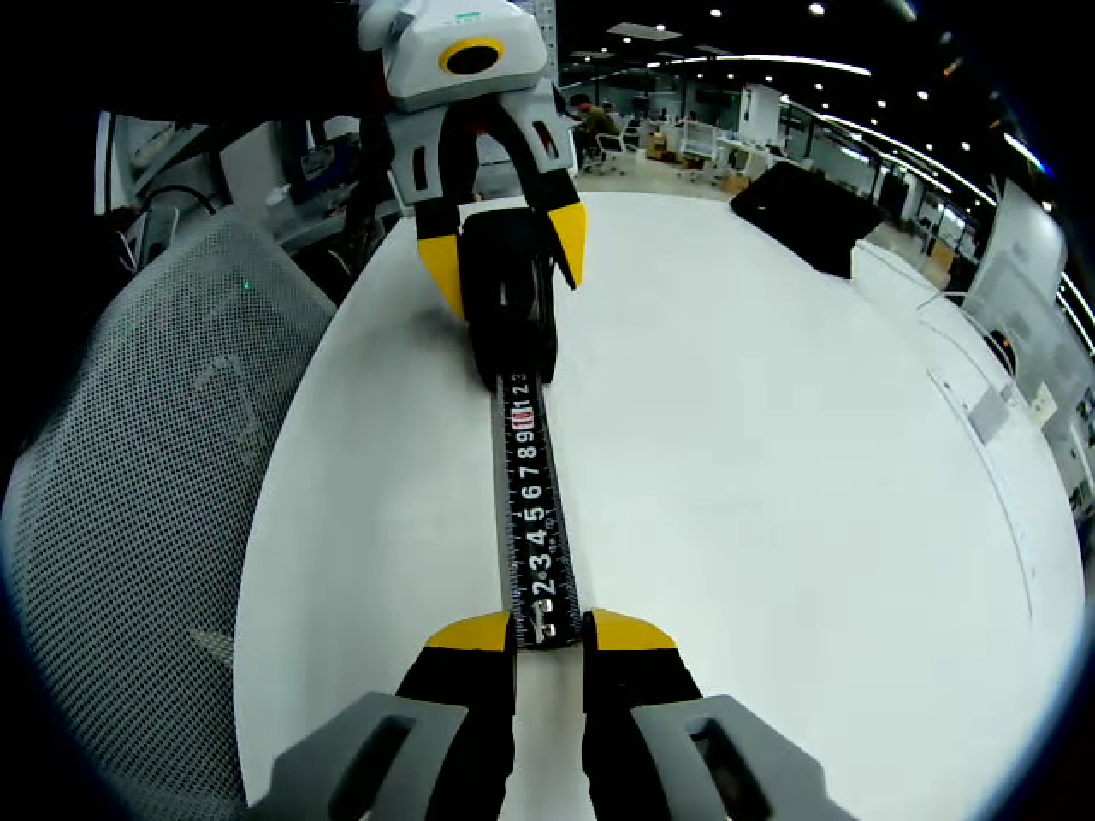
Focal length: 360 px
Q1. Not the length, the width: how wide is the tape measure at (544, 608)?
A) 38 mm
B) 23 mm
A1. B

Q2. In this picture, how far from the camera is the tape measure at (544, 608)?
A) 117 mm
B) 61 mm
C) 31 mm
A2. A

